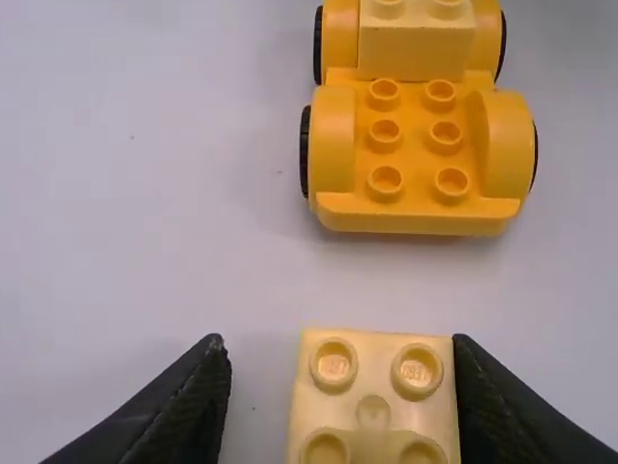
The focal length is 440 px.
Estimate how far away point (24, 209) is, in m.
0.134
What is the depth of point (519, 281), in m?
0.118
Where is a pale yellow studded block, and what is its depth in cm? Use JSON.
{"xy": [374, 402], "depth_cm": 8.3}
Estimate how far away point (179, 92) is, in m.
0.162
